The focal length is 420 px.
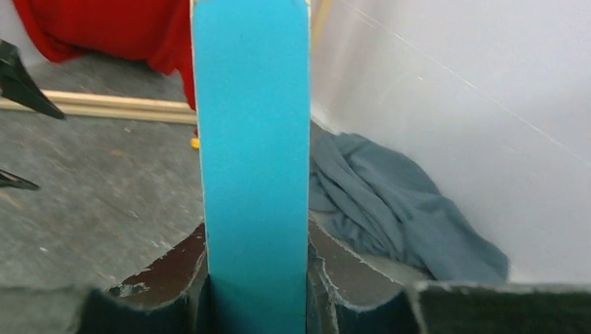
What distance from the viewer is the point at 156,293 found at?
0.07m

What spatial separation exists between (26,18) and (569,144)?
88.5 cm

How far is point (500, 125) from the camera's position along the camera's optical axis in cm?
66.0

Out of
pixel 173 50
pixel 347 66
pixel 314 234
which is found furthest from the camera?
pixel 347 66

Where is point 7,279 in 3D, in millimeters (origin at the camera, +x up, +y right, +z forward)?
(-147, -375, 520)

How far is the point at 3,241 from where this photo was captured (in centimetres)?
55.0

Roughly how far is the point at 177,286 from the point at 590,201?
695 millimetres

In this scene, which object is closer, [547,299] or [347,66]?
[547,299]

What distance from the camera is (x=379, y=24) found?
0.72m

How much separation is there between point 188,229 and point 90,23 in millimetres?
389

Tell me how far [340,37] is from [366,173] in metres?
0.26

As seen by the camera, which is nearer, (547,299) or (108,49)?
(547,299)

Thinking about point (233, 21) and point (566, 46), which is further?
point (566, 46)

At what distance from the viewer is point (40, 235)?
1.868 ft

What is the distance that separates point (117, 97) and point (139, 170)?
14.3 cm

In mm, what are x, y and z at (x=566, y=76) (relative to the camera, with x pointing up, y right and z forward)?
(119, 353, 576)

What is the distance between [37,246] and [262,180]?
0.61 m

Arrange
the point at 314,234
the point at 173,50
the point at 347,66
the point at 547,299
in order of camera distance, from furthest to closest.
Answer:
the point at 347,66
the point at 173,50
the point at 314,234
the point at 547,299

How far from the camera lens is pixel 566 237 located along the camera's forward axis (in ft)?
2.17

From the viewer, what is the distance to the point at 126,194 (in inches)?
25.57

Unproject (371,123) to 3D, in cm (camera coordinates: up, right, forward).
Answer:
(8.3, 14.4, 81.9)

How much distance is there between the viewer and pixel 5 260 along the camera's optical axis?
536mm

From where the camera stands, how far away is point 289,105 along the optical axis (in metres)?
0.07
